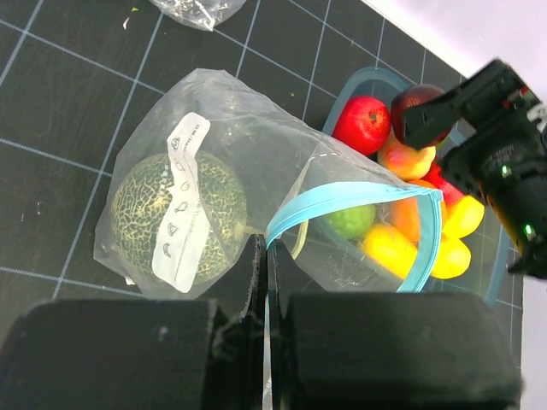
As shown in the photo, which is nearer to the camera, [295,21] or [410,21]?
[295,21]

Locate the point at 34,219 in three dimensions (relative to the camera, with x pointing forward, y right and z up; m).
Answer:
(0.302, -0.219, -0.012)

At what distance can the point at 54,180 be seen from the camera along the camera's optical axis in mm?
314

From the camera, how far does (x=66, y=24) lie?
0.34 meters

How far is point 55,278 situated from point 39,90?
0.18 metres

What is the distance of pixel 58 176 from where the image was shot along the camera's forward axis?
316 millimetres

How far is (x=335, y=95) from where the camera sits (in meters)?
0.49

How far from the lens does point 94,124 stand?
0.34m

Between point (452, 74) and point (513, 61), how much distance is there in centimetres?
10.9

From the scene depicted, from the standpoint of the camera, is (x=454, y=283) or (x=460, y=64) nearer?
(x=454, y=283)

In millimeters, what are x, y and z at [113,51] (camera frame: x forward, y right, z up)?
(353, -171, 165)

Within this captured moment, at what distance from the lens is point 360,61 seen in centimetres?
52.7

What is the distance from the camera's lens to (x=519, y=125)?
0.28 metres

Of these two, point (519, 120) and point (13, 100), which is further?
point (13, 100)

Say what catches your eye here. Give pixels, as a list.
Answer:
- dull-green melon (223, 205)
- teal zipper (342, 198)

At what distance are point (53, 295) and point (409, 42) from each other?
2.126 ft

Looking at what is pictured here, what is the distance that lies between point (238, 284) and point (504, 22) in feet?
2.27

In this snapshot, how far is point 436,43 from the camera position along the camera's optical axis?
0.61 meters
